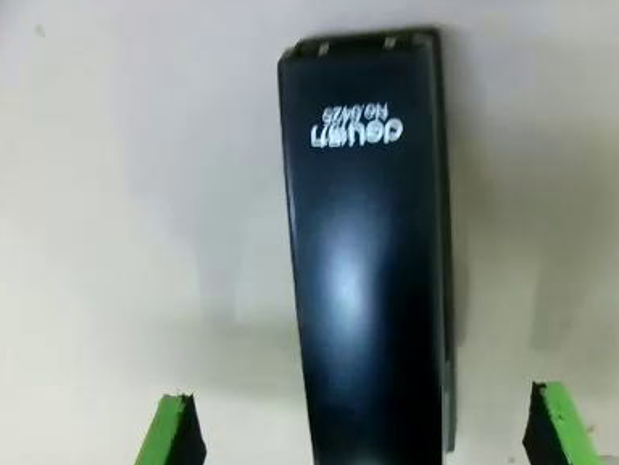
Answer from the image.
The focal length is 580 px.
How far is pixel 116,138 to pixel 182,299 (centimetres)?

5.0

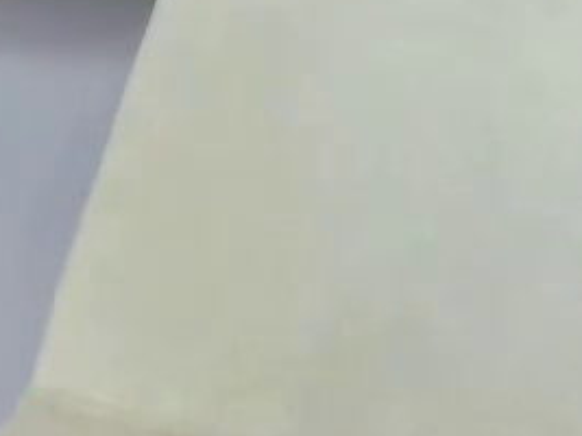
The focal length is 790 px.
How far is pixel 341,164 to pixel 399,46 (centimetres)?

2.8

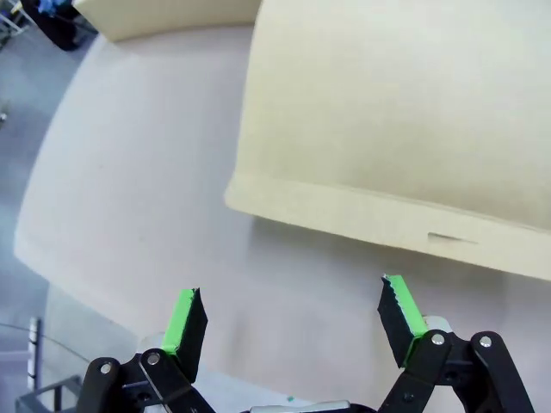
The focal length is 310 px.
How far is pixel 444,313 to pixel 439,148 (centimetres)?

11.0

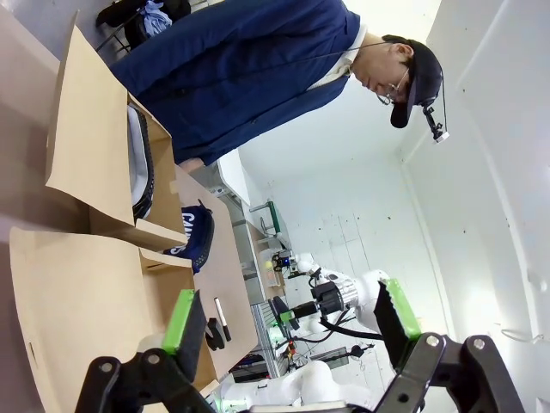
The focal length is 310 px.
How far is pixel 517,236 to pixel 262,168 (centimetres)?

271.3

